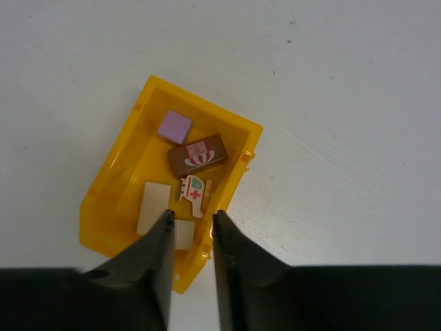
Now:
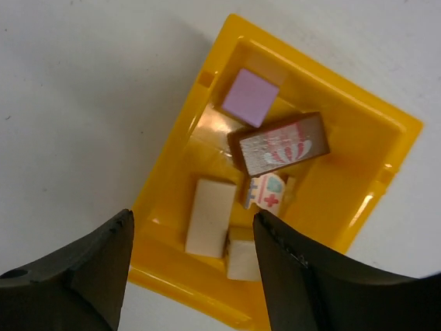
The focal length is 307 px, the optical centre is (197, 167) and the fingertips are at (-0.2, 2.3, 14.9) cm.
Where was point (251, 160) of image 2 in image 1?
[176, 164]
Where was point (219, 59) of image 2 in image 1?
[144, 97]
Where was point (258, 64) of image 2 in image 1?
[178, 107]
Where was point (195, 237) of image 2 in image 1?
[143, 222]
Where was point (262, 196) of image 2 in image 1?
[189, 192]
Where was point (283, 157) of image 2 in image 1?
[197, 161]
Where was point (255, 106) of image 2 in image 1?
[178, 131]
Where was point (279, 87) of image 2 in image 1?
[192, 120]
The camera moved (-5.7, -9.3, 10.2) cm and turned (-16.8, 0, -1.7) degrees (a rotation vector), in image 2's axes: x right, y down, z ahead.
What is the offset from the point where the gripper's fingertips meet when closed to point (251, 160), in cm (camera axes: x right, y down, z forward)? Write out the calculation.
In image 1: (176, 164)
Lens distortion: small
Without the rotation = (176, 164) rotated by (16.8, 0, 1.7) degrees = (176, 70)
Shift in y = 70 - 160 = -90 px
Pixels from centre = 70 - 167 = -97 px
Depth = (focal length * move down - pixels from centre * move ahead) / shift = (307 * (-9.3) - (-97) * 10.2) / (-90) = (-2855.1 - (-989.4)) / (-90) = -1865.7 / (-90) = 20.7 cm
Right of the camera = (x - centre x) * depth / focal length = (251 - 197) * 20.7 / 307 = 3.6 cm
Down from the camera = (y - centre y) * depth / focal length = (160 - 167) * 20.7 / 307 = -0.5 cm
Offset = (right, down, depth) - fingertips = (3.6, -0.5, 20.7) - (-0.2, 2.3, 14.9) = (3.8, -2.8, 5.8) cm
Would the fingertips close on that exact spot? no
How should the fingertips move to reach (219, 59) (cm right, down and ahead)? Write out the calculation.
In image 1: (144, 97)
Lens distortion: small
Without the rotation = (144, 97) rotated by (16.8, 0, 1.7) degrees = (141, -10)
Shift in x = 141 - 219 = -78 px
Pixels from centre = 141 - 197 = -56 px
Depth = (focal length * move right - pixels from centre * move ahead) / shift = (307 * (-5.7) - (-56) * 10.2) / (-78) = (-1749.9 - (-571.2)) / (-78) = -1178.7 / (-78) = 15.1 cm
Right of the camera = (x - centre x) * depth / focal length = (219 - 197) * 15.1 / 307 = 1.1 cm
Down from the camera = (y - centre y) * depth / focal length = (59 - 167) * 15.1 / 307 = -5.3 cm
Offset = (right, down, depth) - fingertips = (1.1, -5.3, 15.1) - (-0.2, 2.3, 14.9) = (1.3, -7.6, 0.2) cm
Would the fingertips close on that exact spot? no
